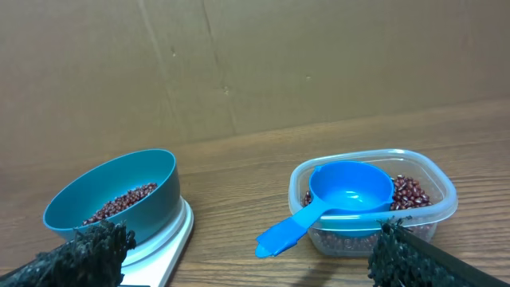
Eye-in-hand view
> distance camera the blue bowl at (142, 167)
Measure in millimeters.
417
> L/R offset to the small blue scoop from the tips in millimeters?
right by 118
> how far do I still have to push forward to be even with the small blue scoop
Measure in millimeters.
189
> The blue bowl at (142, 167) sideways from the fingers: how far in millimeters?
left by 181
